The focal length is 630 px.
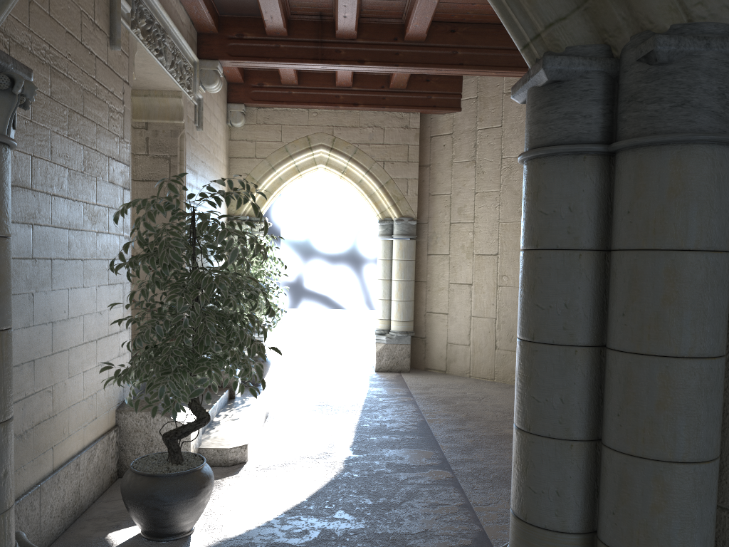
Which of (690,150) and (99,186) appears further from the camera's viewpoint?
(99,186)

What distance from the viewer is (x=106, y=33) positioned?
328 cm

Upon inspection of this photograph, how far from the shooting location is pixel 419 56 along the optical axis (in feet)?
17.9

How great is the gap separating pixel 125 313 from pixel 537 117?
9.29 feet

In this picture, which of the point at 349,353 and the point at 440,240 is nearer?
the point at 440,240

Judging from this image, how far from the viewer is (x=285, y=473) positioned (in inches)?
145

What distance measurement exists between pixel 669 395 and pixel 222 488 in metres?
2.64

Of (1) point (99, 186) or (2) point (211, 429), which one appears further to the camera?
(2) point (211, 429)

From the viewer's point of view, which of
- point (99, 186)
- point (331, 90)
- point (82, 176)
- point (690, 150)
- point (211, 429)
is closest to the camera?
point (690, 150)

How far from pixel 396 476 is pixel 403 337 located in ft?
11.7

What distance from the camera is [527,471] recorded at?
1.61 meters

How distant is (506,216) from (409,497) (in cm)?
400

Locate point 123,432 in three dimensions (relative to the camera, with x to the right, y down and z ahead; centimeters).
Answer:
(-135, 73, 354)

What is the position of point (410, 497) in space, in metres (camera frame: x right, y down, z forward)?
(0.25, 1.04, 3.37)

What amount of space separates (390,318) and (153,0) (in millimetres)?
4291

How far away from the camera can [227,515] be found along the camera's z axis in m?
3.08

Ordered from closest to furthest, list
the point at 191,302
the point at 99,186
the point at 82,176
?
1. the point at 191,302
2. the point at 82,176
3. the point at 99,186

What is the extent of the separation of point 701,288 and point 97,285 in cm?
281

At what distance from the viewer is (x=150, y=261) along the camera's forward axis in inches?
99.9

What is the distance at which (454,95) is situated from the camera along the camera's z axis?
6944 mm

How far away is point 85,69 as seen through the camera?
3.02 meters

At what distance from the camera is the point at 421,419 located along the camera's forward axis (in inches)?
200

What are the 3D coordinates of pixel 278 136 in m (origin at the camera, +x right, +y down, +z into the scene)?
(-0.96, -1.85, 7.02)
